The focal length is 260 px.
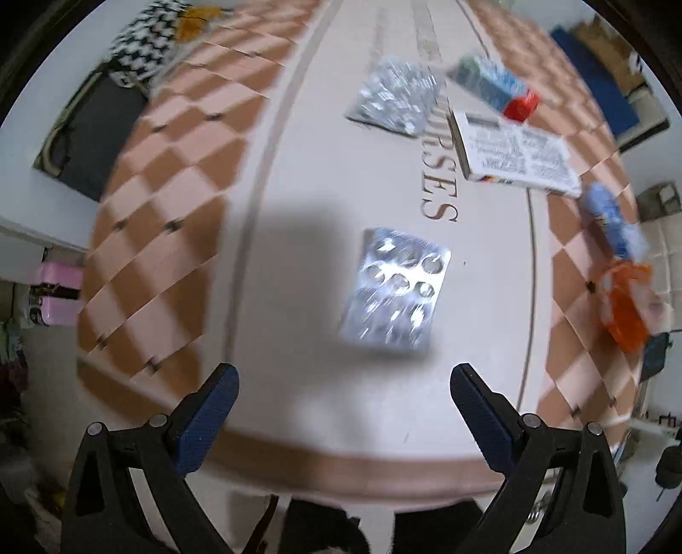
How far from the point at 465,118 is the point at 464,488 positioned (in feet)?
1.264

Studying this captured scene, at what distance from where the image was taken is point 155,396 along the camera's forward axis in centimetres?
18.6

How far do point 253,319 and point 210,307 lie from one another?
4.2 centimetres

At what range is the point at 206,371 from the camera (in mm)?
192

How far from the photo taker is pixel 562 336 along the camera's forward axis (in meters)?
0.200

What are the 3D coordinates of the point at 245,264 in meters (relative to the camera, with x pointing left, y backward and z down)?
(0.084, -0.208, -0.019)

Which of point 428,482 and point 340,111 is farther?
point 340,111

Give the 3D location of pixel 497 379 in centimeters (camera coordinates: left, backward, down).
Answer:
(-13.1, -19.3, 8.0)

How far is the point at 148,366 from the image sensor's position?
19.0 cm

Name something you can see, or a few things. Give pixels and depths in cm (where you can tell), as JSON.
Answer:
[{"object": "white medicine box", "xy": [514, 154], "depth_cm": 22.2}, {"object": "blue-and-red box", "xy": [495, 88], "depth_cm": 20.7}, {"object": "pink suitcase", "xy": [60, 294]}, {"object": "silver blister pack", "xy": [397, 287], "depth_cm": 20.5}]

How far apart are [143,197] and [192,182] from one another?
72mm

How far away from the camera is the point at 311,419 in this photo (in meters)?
0.187

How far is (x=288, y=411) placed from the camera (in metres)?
0.188

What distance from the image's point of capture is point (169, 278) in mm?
205

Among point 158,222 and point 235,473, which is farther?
point 158,222

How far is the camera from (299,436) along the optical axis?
18.4 cm

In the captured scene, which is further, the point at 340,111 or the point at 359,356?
the point at 340,111

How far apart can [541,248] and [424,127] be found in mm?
175
